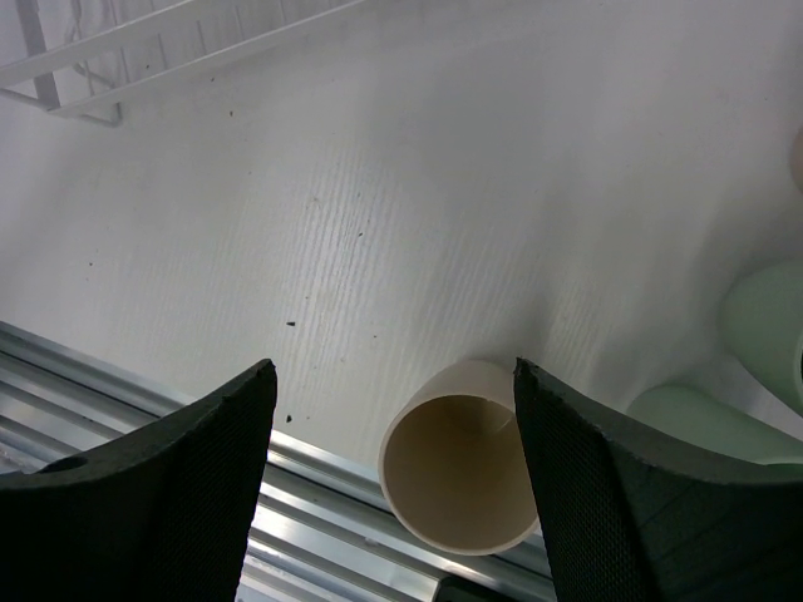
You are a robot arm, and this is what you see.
Suppose the camera faces due south. Is the beige cup at pixel column 453, row 467 on the west or east side of the mint green cup at pixel column 762, row 307?
Answer:
East.
Is 'go left' good advice for getting the gripper to the mint green cup at pixel column 762, row 307, judging by the camera view?
Answer:
No.
Treating the picture as a map oriented with south at the top, which is further south: the beige cup at pixel column 453, row 467 or the mint green cup at pixel column 762, row 307?
Answer:
The mint green cup.
If a level laser beam moves downward across the image from its top, which of the mint green cup at pixel column 762, row 307 or the beige cup at pixel column 453, row 467 does it cross first?
Answer:
The mint green cup.
